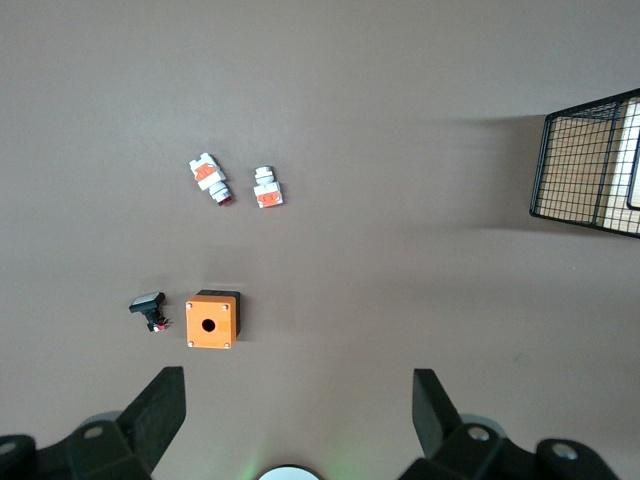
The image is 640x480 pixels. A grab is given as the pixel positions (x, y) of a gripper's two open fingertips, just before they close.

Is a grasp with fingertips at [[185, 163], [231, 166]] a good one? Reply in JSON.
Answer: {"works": true}

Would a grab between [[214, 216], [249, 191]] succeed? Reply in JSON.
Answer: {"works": false, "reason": "slips"}

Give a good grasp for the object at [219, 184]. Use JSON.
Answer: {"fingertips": [[199, 190], [229, 170]]}

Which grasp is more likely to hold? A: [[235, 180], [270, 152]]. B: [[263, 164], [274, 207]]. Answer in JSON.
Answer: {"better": "B", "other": "slips"}

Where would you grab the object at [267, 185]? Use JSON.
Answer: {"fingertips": [[251, 190], [285, 181]]}

